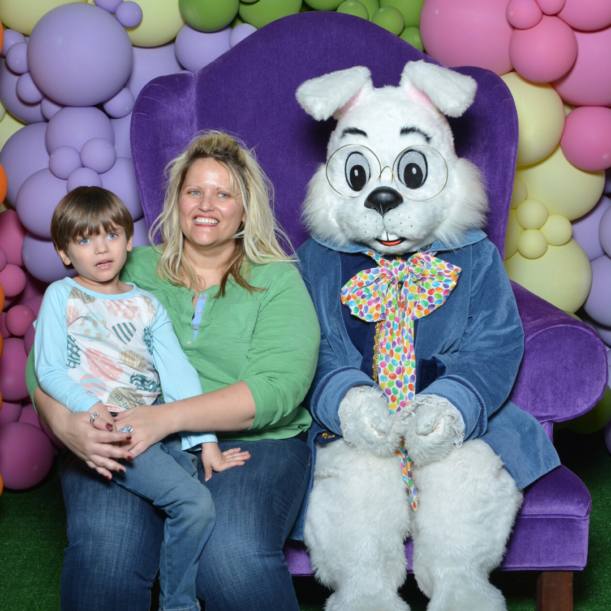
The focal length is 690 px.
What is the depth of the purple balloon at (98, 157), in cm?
220.9
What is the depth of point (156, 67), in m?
2.473
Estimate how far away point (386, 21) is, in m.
2.326
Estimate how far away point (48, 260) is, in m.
2.357
